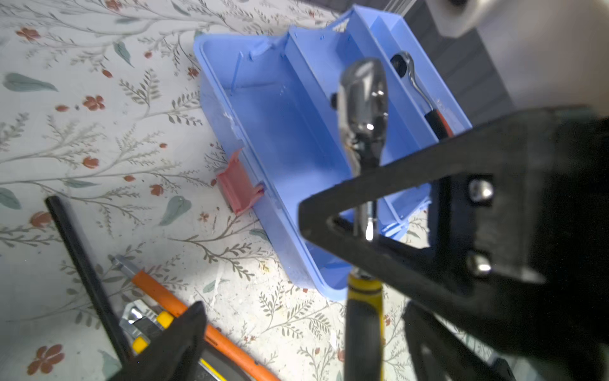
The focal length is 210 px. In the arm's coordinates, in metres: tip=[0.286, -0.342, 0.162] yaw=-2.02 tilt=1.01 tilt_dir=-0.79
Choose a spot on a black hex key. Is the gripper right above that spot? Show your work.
Black hex key: at (85, 273)
Where the gripper would land: (234, 309)
Gap right in the image ≈ -0.116 m
Gap up in the image ≈ 0.024 m
Image right, in the arm's axes = (cos(yaw), sin(yaw)) = (cos(-2.02), sin(-2.02)) = (-0.434, -0.901)
Image up, in the arm's axes = (-sin(yaw), cos(yaw)) = (0.901, -0.434)
Move = gap right × image right + gap up × image up = -0.116 × (-0.434, -0.901) + 0.024 × (0.901, -0.434) = (0.072, 0.094) m
Target = tip + move = (0.286, -0.342) + (0.072, 0.094) = (0.358, -0.248) m
Distance to move = √(0.072² + 0.094²) = 0.118 m
Lined up (within 0.02 m)? 0.118 ≥ 0.02, so no
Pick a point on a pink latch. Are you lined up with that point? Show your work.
Pink latch: at (239, 190)
Where the gripper would land: (234, 309)
Gap right in the image ≈ -0.015 m, ignoring height (the point only appears right of the landing spot because of the viewpoint)
Gap up in the image ≈ 0.104 m
Image right, in the arm's axes = (cos(yaw), sin(yaw)) = (cos(-2.02), sin(-2.02)) = (-0.434, -0.901)
Image up, in the arm's axes = (-sin(yaw), cos(yaw)) = (0.901, -0.434)
Move = gap right × image right + gap up × image up = -0.015 × (-0.434, -0.901) + 0.104 × (0.901, -0.434) = (0.100, -0.032) m
Target = tip + move = (0.286, -0.342) + (0.100, -0.032) = (0.386, -0.374) m
Distance to move = √(0.100² + (-0.032)²) = 0.105 m
Lined up (within 0.02 m)? 0.105 ≥ 0.02, so no
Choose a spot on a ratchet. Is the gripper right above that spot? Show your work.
Ratchet: at (362, 109)
Where the gripper would land: (234, 309)
Gap right in the image ≈ 0.000 m
Gap up in the image ≈ 0.067 m
Image right, in the arm's axes = (cos(yaw), sin(yaw)) = (cos(-2.02), sin(-2.02)) = (-0.434, -0.901)
Image up, in the arm's axes = (-sin(yaw), cos(yaw)) = (0.901, -0.434)
Move = gap right × image right + gap up × image up = 0.000 × (-0.434, -0.901) + 0.067 × (0.901, -0.434) = (0.060, -0.029) m
Target = tip + move = (0.286, -0.342) + (0.060, -0.029) = (0.346, -0.371) m
Distance to move = √(0.060² + (-0.029)²) = 0.067 m
Lined up (within 0.02 m)? 0.067 ≥ 0.02, so no
